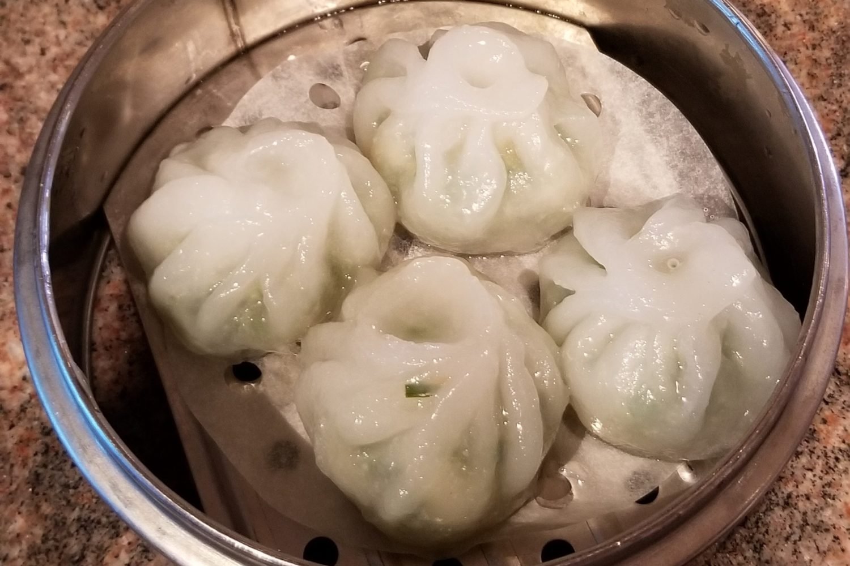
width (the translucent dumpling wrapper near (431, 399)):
5.2cm
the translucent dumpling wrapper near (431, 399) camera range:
22.3cm
